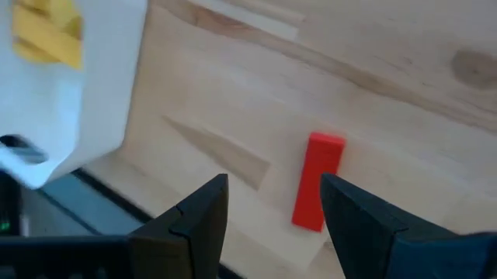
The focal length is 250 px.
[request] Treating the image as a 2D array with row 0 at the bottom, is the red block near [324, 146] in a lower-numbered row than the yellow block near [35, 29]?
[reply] yes
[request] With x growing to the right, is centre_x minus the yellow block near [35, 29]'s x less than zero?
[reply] no
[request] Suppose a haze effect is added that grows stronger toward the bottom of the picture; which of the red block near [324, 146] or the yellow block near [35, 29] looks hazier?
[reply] the red block
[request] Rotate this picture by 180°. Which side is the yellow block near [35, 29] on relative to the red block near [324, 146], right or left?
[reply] right
